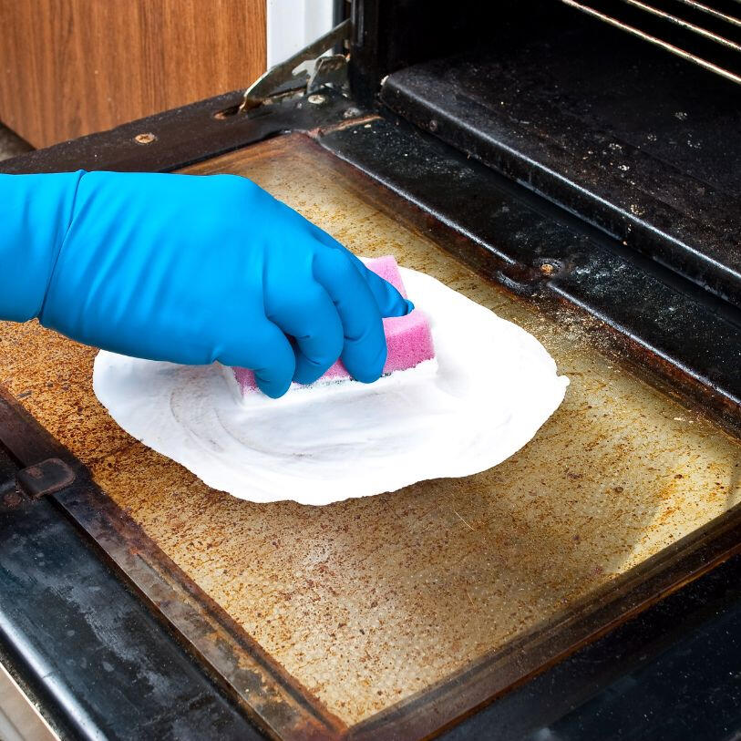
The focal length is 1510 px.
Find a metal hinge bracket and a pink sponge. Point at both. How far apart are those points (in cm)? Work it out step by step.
Metal hinge bracket: at (45, 478), depth ≈ 64.5 cm
Pink sponge: at (396, 330), depth ≈ 70.4 cm
Gap in the image plane ≈ 16.5 cm
Depth gap = 70.4 - 64.5 = 5.9 cm
Total distance = sqrt(gap in the image plane^2 + depth gap^2) = sqrt(16.5^2 + 5.9^2) = 17.5 cm
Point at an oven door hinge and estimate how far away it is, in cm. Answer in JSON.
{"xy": [307, 54], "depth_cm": 87.9}
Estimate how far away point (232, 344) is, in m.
0.661
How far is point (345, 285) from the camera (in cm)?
67.4
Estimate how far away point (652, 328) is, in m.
0.722
